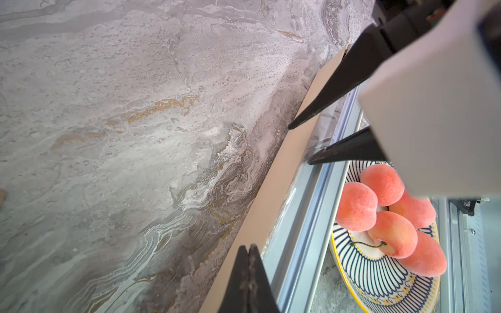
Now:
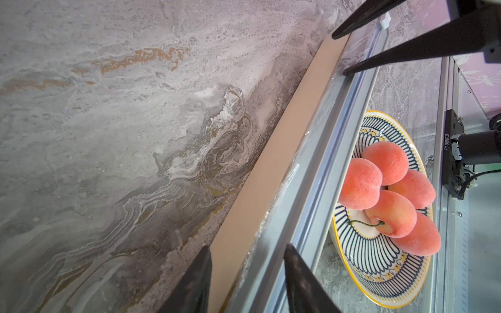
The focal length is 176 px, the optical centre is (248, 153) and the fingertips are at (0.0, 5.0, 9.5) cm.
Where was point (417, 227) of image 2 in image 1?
[420, 247]
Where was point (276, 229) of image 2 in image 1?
[276, 254]
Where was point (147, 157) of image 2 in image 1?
[164, 191]
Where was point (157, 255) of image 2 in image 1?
[172, 280]
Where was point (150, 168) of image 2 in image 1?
[166, 201]
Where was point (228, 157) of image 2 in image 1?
[234, 186]
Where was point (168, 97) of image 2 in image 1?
[182, 138]
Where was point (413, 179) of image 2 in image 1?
[412, 199]
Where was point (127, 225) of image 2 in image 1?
[147, 253]
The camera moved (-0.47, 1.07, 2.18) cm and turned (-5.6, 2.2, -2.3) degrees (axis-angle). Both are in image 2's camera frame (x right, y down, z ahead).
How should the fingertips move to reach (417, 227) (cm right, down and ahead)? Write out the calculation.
Same point in image 1: (420, 247)
Lens distortion: small
Without the rotation = (420, 247) rotated by (5.6, -2.2, 2.3) degrees = (397, 229)
Parallax in x = 397 - 417 = -20 px
Pixels from centre = 397 - 248 = 149 px
Depth = (focal length * move right - pixels from centre * move ahead) / parallax = (176 * (-0.47) - 149 * 2.18) / (-20) = (-82.72 - 324.82) / (-20) = -407.54 / (-20) = 20.4 cm
Right of the camera ~ 19.7 cm
Down from the camera ~ 8.1 cm
From the fingertips = (right, down, depth) - fingertips = (19.7, 8.1, 20.4) - (0.0, 5.0, 9.5) = (19.7, 3.1, 10.9) cm
Between the fingers? no
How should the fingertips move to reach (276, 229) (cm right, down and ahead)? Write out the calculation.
Same point in image 1: (276, 254)
Lens distortion: small
Without the rotation = (276, 254) rotated by (5.6, -2.2, 2.3) degrees = (264, 233)
Parallax in x = 264 - 276 = -12 px
Pixels from centre = 264 - 248 = 16 px
Depth = (focal length * move right - pixels from centre * move ahead) / parallax = (176 * (-0.47) - 16 * 2.18) / (-12) = (-82.72 - 34.88) / (-12) = -117.6 / (-12) = 9.8 cm
Right of the camera ~ 1.6 cm
Down from the camera ~ 4.0 cm
From the fingertips = (right, down, depth) - fingertips = (1.6, 4.0, 9.8) - (0.0, 5.0, 9.5) = (1.6, -1.0, 0.3) cm
Between the fingers? maybe
